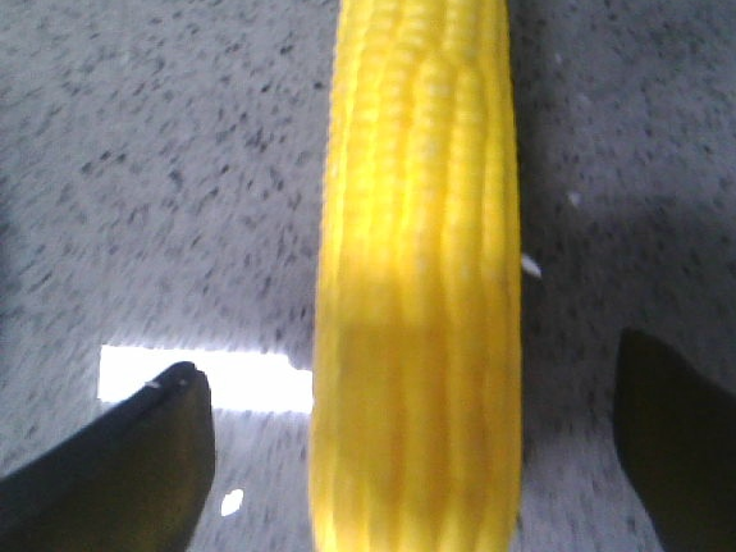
[request] The corn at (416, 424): does the gripper go up or down in its camera picture to point straight at it?
[reply] Down.
[request] I need the approach-axis distance from the fingertips to the corn. In millimeters, please.
[reply] Roughly 12 mm.
